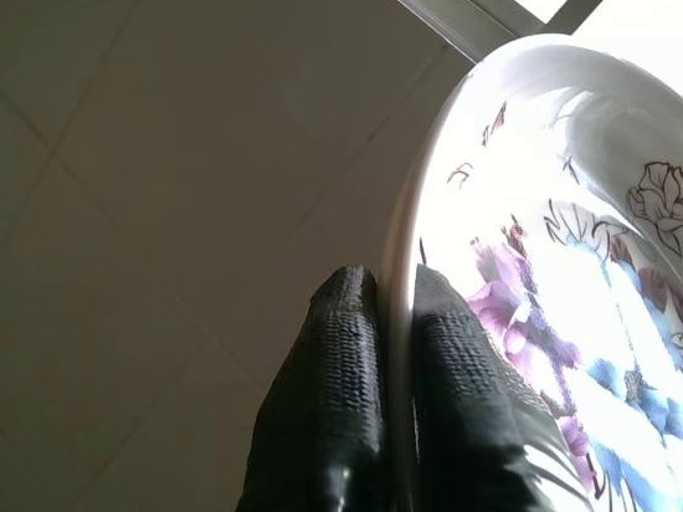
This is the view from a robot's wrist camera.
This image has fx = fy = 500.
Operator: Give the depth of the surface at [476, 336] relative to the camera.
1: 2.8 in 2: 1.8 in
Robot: 1
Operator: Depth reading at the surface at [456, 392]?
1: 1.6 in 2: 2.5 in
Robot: 2
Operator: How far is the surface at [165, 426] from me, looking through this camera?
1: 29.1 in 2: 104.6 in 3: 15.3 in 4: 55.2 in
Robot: 3
